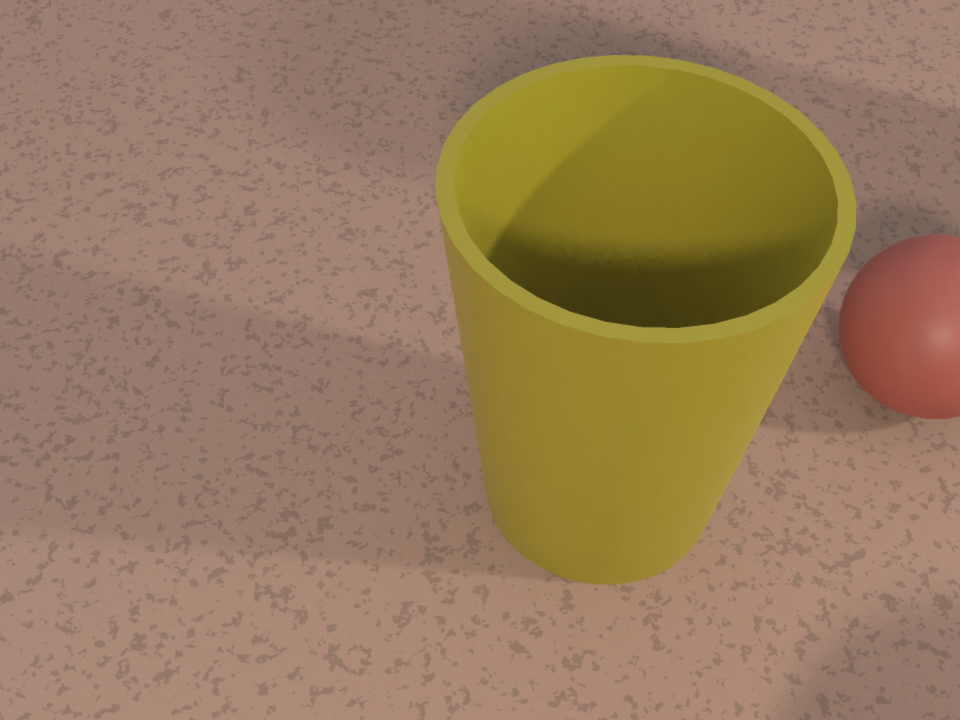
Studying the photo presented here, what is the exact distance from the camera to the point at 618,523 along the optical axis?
25.0 centimetres

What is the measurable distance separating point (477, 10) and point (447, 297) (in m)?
0.117

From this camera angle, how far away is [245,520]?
0.922 ft

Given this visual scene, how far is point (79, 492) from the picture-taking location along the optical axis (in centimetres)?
28.5

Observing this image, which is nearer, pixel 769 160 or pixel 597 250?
pixel 769 160

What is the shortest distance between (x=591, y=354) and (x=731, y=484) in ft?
0.318

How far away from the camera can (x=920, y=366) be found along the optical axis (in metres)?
0.277

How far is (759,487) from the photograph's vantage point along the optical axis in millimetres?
289

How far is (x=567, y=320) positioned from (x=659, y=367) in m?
0.016

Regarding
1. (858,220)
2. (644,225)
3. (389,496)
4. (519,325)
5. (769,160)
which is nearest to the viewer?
(519,325)

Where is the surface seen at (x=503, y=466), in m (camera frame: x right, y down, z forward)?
(0.004, 0.020, 0.253)

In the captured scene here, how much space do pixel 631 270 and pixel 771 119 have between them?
49 mm

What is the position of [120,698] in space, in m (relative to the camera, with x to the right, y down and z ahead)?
(-0.068, 0.064, 0.255)

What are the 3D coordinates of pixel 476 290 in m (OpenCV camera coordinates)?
(-0.001, -0.011, 0.212)

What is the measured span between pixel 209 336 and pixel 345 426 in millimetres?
42

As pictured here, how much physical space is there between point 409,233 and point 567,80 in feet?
0.338

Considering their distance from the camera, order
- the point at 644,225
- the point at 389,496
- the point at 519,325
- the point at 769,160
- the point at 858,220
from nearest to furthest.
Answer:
the point at 519,325 < the point at 769,160 < the point at 644,225 < the point at 389,496 < the point at 858,220

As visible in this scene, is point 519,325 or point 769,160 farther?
point 769,160

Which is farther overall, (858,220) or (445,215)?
(858,220)

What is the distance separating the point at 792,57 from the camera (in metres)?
0.387

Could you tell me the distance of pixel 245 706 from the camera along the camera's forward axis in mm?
254

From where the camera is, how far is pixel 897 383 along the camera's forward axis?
28.2cm

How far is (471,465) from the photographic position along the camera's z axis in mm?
291
